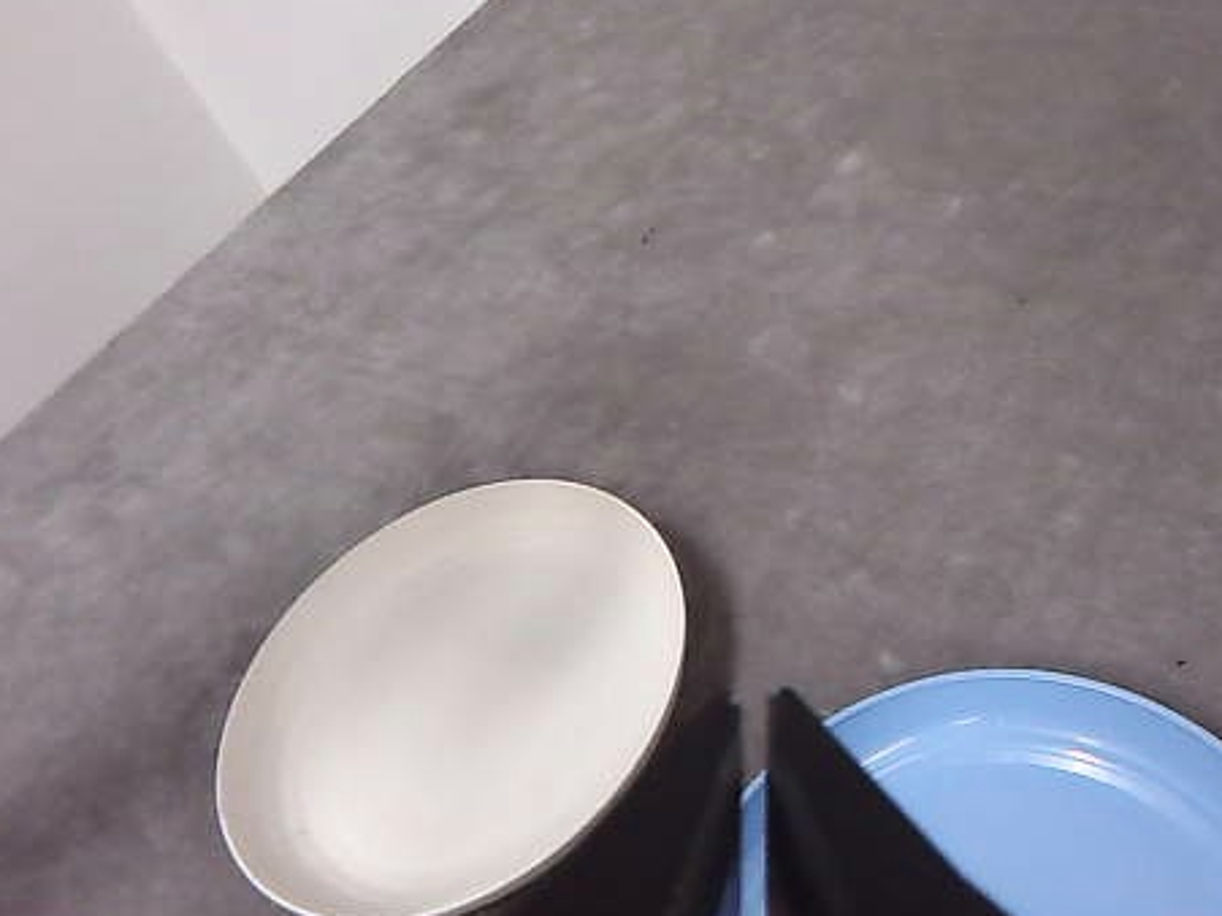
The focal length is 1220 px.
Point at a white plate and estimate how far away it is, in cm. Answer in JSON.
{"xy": [464, 689], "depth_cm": 50.8}
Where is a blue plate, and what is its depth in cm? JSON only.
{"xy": [1101, 817], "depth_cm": 38.8}
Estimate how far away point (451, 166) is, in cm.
80.5
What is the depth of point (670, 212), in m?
0.695
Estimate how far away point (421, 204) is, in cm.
78.4
